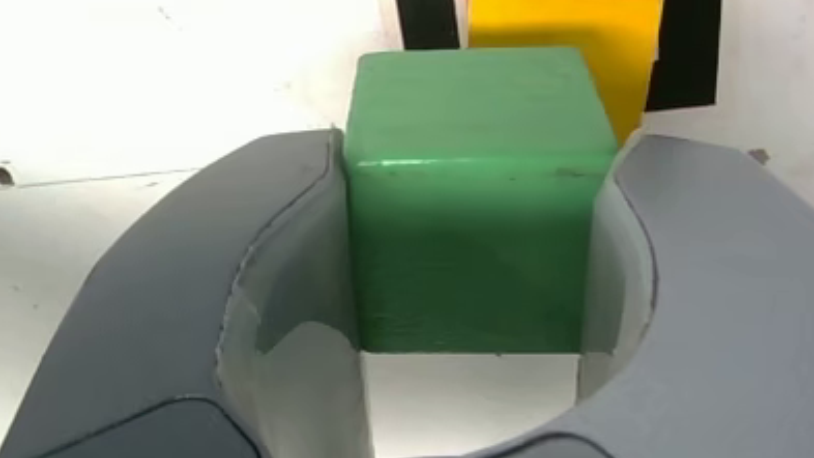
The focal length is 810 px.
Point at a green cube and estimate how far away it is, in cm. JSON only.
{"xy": [477, 152], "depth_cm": 11.1}
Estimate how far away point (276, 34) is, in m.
0.27
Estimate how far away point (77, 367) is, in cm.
8.1
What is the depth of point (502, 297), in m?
0.12
